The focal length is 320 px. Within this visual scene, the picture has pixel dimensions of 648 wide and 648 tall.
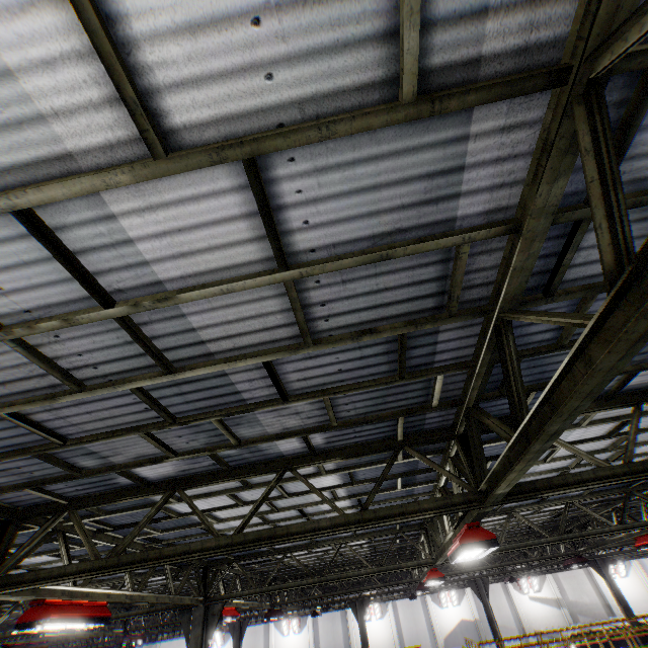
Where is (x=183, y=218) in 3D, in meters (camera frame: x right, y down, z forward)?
(-0.94, -0.71, 2.18)

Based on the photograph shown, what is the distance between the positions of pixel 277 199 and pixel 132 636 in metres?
24.1

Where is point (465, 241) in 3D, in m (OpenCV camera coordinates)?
(1.10, -0.64, 2.51)

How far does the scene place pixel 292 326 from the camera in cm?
308

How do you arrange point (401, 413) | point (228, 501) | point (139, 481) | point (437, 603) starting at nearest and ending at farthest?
point (401, 413)
point (139, 481)
point (228, 501)
point (437, 603)

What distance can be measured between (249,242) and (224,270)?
33 cm

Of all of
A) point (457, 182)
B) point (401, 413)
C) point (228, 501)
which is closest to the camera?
point (457, 182)

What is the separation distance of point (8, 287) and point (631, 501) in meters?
19.1

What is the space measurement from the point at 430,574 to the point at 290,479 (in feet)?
27.4

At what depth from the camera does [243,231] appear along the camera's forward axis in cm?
230

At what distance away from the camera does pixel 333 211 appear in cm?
227

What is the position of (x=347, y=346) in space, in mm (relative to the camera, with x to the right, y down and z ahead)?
(251, 240, 3416)

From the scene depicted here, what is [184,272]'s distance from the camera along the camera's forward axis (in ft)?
8.18

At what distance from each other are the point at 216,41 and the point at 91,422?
4.12 meters

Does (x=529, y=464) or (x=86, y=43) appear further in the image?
(x=529, y=464)

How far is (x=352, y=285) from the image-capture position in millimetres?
2795

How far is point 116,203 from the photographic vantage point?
6.72ft

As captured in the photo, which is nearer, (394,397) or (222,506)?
(394,397)

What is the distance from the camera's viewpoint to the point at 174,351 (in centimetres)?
314

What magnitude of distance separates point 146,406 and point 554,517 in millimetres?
16642

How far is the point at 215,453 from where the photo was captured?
4.75m

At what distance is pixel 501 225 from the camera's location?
96.8 inches
